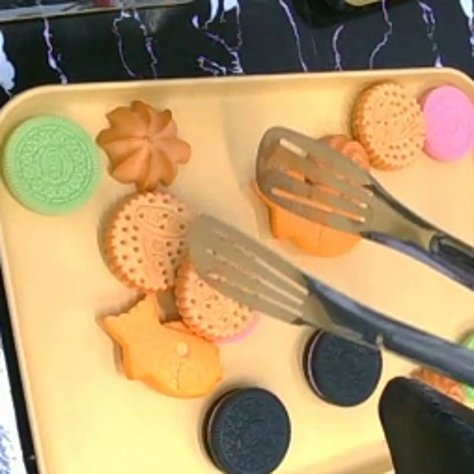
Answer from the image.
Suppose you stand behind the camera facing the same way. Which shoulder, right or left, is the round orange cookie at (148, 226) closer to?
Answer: left
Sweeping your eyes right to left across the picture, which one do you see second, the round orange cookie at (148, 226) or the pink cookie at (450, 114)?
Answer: the round orange cookie
